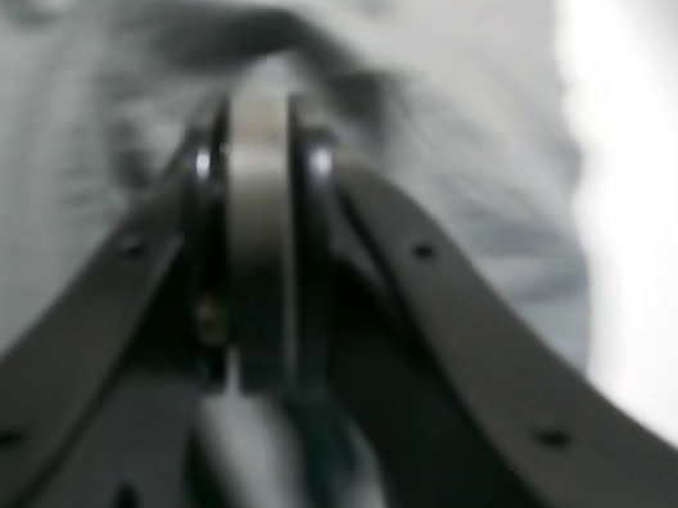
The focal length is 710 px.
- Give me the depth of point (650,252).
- ~393 millimetres
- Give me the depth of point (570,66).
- ~376 millimetres
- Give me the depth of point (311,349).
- ~101 millimetres
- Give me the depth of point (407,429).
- ~77 millimetres
